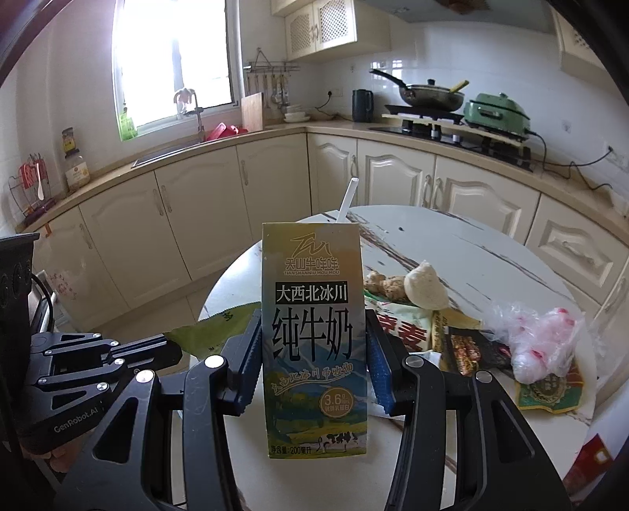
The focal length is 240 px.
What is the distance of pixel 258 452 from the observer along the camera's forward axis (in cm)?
13.7

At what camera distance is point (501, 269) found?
0.960 feet

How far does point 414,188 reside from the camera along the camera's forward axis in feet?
2.882

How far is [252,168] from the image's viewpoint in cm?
119.7

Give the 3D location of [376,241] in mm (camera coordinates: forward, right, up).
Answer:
(373, 102, 16)

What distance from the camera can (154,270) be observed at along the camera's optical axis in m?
1.092

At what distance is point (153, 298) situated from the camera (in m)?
1.146

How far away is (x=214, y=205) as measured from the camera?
3.818 feet

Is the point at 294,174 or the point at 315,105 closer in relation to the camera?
the point at 294,174

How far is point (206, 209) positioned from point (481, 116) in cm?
129.1

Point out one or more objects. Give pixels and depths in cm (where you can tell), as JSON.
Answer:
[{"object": "milk carton", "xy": [315, 334], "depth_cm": 9.5}, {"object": "crumpled plastic bag", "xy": [545, 334]}]

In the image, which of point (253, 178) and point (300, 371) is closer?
point (300, 371)

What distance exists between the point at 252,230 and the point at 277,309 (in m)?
1.332

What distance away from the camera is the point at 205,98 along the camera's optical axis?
4.655 feet

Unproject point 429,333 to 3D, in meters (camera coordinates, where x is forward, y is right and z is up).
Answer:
(0.200, 0.111, -0.077)

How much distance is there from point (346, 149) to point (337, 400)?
1.159 metres

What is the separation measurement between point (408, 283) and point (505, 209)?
0.668m

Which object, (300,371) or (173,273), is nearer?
(300,371)
